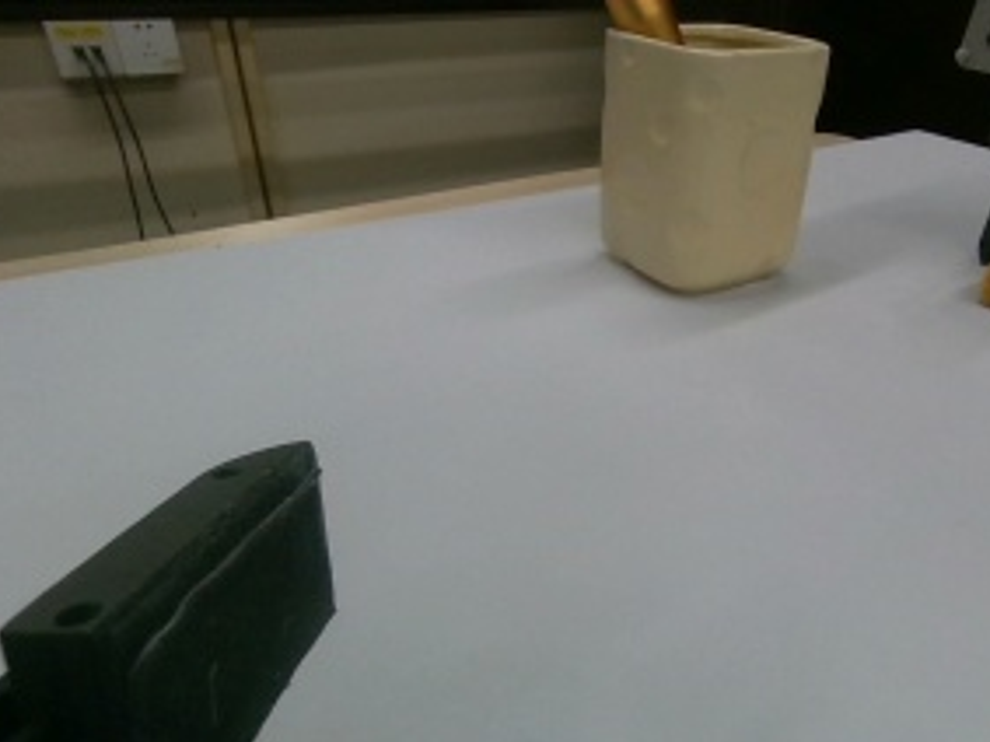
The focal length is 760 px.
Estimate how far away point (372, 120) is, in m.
1.466
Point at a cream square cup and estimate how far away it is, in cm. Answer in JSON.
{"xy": [711, 99], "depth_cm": 31.1}
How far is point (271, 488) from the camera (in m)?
0.082
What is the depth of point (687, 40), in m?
0.376
